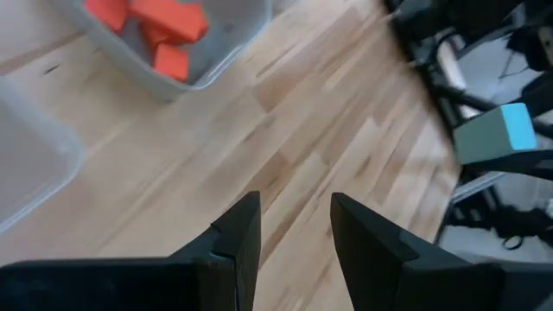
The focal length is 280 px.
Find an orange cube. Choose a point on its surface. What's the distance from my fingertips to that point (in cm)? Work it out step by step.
Where the fingertips would meet: at (304, 207), depth ≈ 11.0 cm
Orange cube: at (171, 57), depth ≈ 27.1 cm
Ahead = object depth − fingertip depth = 27.1 − 11.0 = 16.1 cm
Right of the fingertips ≈ -11.4 cm
Down from the fingertips ≈ -11.7 cm
Total distance = √(ahead² + right² + down²) = √(16.1² + (-11.4)² + (-11.7)²) = 22.9 cm
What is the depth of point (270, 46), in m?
0.378
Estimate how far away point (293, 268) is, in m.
0.373
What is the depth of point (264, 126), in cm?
36.3
